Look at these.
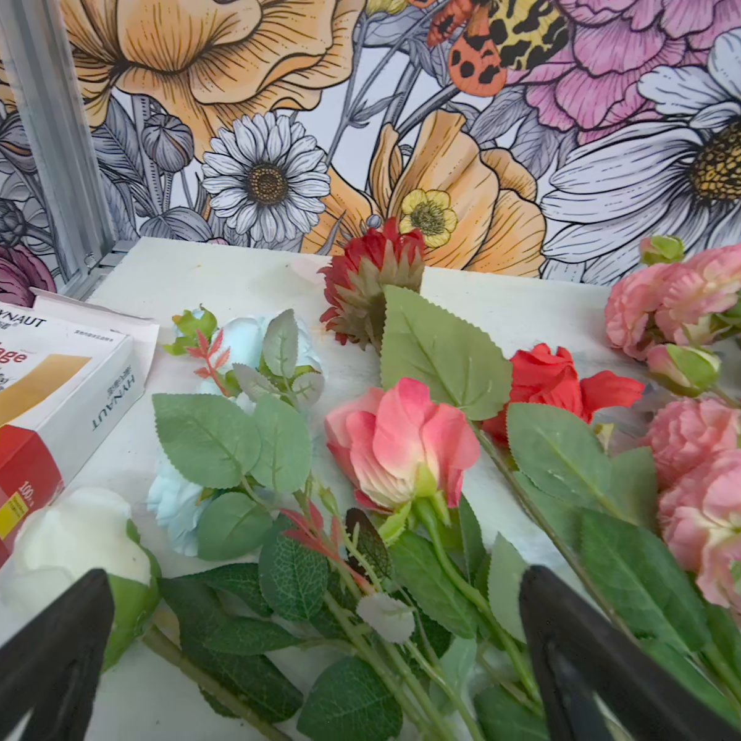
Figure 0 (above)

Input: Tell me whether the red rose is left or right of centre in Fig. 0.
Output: Right
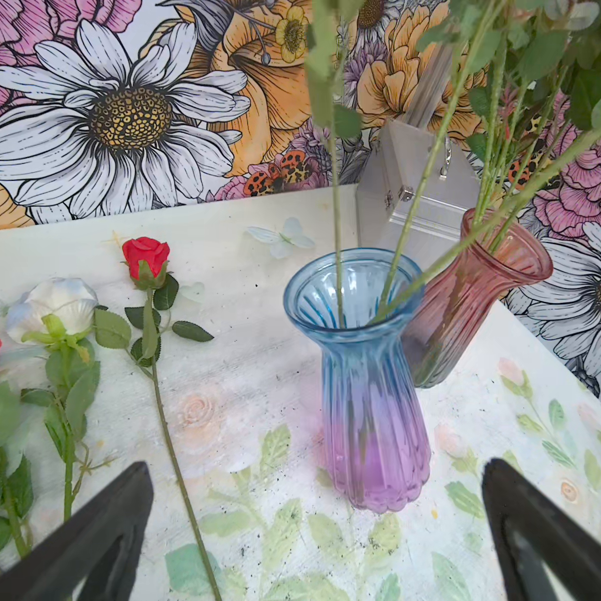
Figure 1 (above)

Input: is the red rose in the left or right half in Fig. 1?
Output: Left
